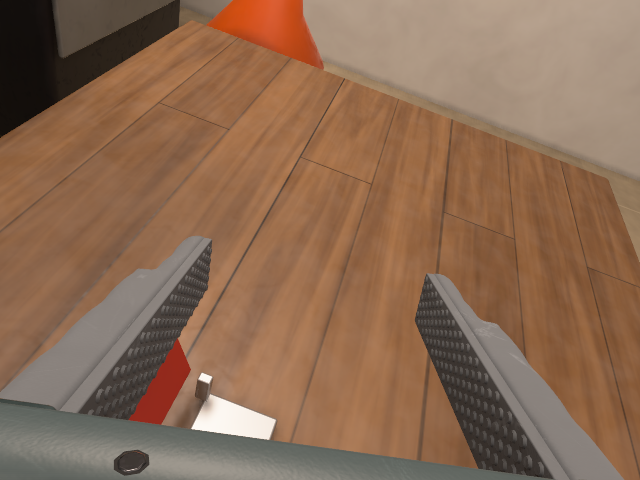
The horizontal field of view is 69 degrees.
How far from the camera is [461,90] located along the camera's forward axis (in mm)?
3168

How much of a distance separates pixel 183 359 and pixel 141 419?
69 millimetres

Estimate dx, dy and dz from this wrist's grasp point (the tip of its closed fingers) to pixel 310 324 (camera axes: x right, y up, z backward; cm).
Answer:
(-1.0, -9.0, -39.2)

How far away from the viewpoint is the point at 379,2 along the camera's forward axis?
9.686 feet

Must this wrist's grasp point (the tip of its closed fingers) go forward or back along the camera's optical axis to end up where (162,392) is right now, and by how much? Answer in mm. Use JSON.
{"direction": "forward", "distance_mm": 206}

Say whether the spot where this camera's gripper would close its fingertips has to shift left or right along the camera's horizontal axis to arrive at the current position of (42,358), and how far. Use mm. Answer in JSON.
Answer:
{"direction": "left", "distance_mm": 59}

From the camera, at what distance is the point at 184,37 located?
1.070 meters

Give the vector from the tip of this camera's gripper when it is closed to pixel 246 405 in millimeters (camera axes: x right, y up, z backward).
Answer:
(-77, -160, -295)

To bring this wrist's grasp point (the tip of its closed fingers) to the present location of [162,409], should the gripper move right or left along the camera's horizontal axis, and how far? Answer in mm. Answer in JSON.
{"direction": "left", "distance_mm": 139}

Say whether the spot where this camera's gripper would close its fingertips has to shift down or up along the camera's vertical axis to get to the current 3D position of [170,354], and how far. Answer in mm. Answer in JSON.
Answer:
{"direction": "down", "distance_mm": 85}

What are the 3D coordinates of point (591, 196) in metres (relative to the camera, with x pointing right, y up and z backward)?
(0.608, 0.097, -1.046)

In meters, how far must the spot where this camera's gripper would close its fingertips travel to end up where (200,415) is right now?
0.329

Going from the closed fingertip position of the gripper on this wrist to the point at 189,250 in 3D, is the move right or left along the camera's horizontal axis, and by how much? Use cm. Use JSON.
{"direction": "left", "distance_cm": 4.9}

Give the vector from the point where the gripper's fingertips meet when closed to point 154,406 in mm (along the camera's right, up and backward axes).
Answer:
(-141, -126, -196)

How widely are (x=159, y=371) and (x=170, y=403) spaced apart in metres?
0.043

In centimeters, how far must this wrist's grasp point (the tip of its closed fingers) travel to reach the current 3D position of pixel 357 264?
49.5

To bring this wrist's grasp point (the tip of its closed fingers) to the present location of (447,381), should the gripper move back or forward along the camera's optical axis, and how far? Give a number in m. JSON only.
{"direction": "back", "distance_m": 0.049}

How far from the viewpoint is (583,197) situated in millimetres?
1033

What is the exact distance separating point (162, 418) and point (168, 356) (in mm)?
56

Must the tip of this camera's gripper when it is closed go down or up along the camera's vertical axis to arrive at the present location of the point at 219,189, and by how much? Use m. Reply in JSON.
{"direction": "up", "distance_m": 0.098}
